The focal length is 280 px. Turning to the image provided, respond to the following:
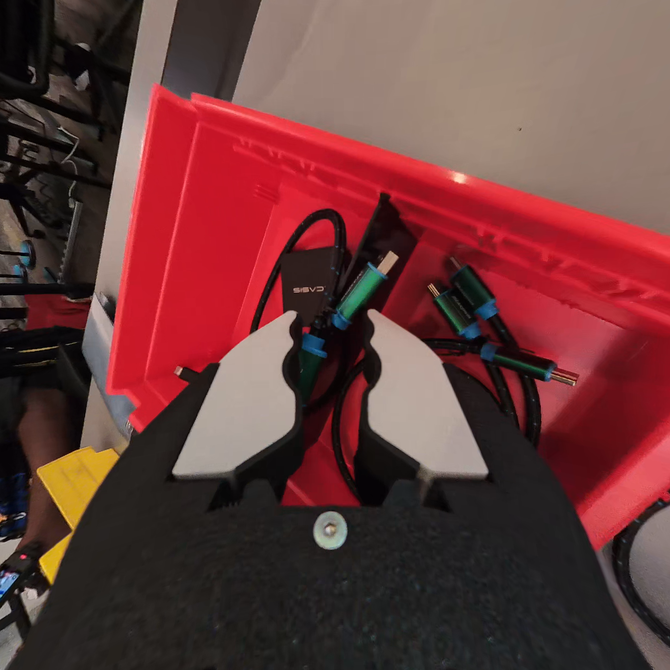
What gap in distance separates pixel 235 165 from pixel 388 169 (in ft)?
0.489

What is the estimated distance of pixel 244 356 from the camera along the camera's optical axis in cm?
9.6

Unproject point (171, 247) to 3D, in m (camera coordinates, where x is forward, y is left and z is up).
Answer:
(0.200, 0.116, 0.062)

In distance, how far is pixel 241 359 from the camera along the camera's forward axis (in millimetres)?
95

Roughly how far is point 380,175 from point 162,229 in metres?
0.158

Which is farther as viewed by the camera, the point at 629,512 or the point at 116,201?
the point at 116,201

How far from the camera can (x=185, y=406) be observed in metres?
0.077

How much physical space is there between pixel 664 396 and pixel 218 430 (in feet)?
0.544

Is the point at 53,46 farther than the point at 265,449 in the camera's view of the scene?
Yes

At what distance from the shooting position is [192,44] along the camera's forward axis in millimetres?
275

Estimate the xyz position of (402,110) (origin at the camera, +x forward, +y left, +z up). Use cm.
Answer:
(18.8, -4.5, 15.0)

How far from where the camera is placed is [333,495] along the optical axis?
0.209 m

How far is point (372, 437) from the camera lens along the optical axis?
69 mm

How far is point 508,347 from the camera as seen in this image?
15.0 cm

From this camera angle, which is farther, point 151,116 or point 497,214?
point 151,116

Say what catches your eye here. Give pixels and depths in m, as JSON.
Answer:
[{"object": "green HDMI plug", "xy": [359, 290], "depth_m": 0.127}, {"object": "red bin", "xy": [224, 232], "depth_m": 0.223}]

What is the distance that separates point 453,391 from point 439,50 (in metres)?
0.214

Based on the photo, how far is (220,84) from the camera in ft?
0.863
